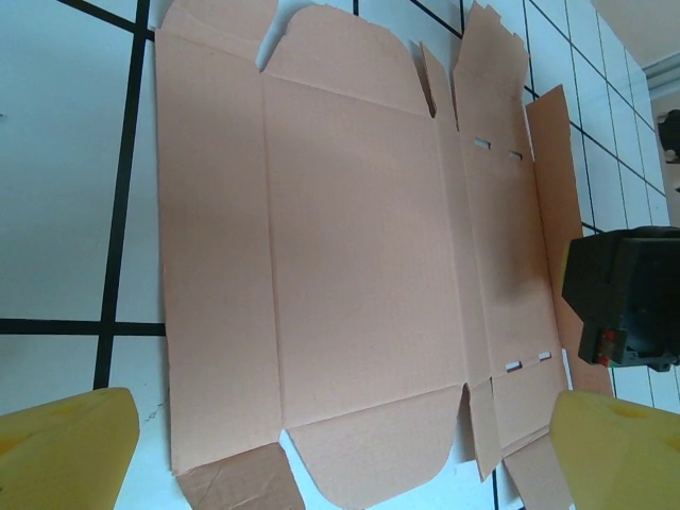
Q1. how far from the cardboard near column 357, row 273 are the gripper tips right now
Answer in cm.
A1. 9.9

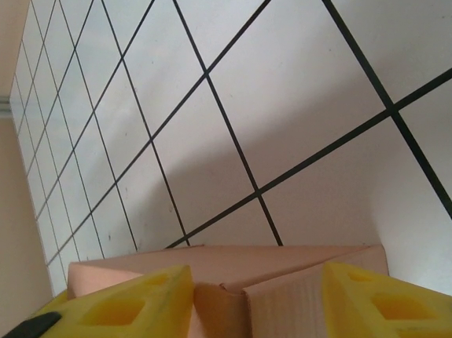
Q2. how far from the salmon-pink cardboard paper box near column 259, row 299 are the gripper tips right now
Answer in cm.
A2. 0.8

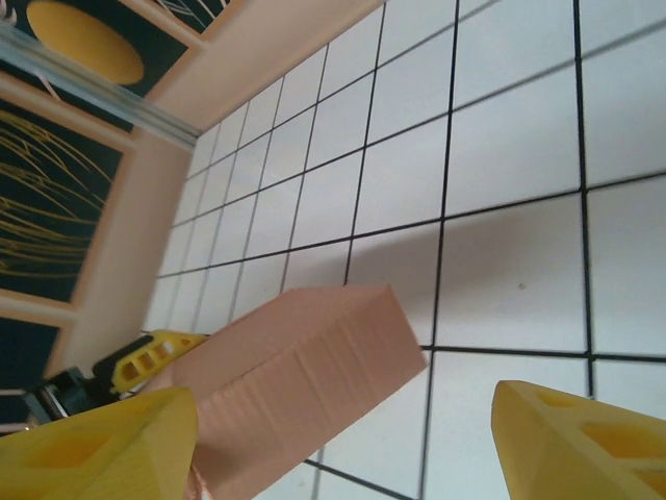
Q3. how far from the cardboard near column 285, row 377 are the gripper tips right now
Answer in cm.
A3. 6.6

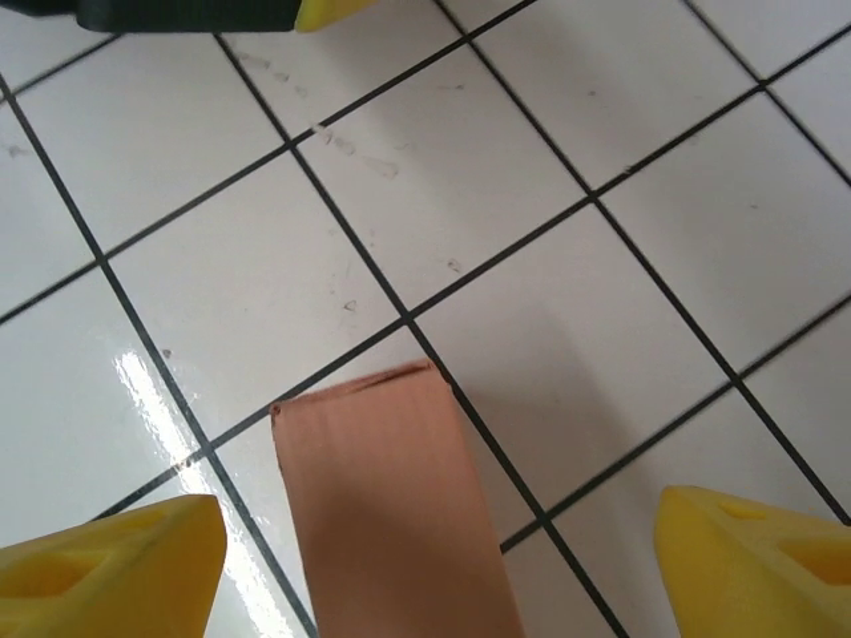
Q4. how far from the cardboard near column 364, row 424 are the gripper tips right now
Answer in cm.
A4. 3.2

